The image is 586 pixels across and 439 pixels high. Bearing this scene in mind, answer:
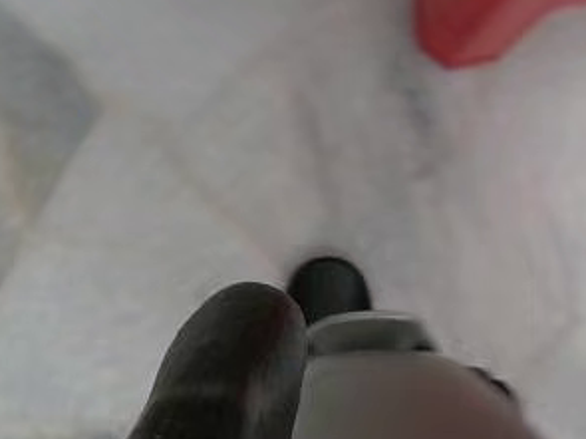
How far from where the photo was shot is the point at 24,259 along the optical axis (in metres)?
0.624

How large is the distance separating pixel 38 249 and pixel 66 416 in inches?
4.92

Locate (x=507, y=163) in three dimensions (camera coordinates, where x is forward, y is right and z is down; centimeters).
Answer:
(62.5, 16.7, -4.3)

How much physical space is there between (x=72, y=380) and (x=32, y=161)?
0.162 m

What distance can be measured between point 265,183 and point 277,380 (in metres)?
0.540

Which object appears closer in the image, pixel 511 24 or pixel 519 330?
pixel 511 24

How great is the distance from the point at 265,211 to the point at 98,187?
0.400 ft

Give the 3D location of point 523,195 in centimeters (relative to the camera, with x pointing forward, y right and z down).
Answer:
(62.4, 18.0, -1.9)

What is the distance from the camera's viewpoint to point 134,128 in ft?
2.056

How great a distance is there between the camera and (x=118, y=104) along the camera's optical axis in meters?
0.628

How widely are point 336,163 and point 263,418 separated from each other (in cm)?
55.4

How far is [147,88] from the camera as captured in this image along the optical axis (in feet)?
2.060

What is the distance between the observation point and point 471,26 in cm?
54.9

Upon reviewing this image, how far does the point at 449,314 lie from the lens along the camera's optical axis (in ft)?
2.036

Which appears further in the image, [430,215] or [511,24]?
[430,215]

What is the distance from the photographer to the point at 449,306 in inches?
24.44

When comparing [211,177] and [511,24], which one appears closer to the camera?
[511,24]

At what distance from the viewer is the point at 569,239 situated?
2.046 feet

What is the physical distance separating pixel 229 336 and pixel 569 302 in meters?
0.582

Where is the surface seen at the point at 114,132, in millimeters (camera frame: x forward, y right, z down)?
(627, -128, -62)

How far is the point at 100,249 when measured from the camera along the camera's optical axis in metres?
0.623
